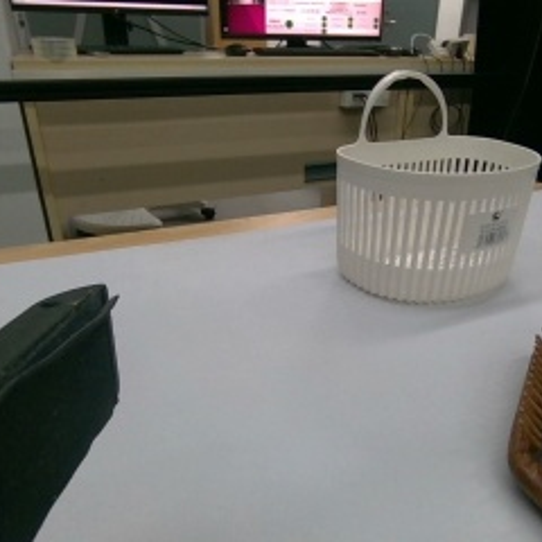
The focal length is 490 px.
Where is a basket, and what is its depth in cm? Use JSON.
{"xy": [436, 190], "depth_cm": 32.0}
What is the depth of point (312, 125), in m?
1.58
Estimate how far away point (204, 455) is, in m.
0.23
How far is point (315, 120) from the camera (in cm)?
157.9
